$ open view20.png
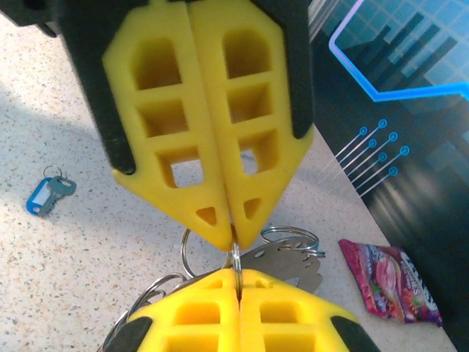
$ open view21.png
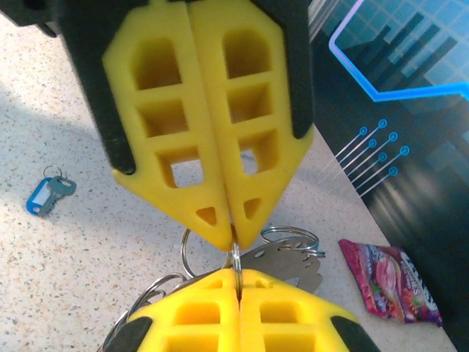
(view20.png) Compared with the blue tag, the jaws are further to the right in the image.
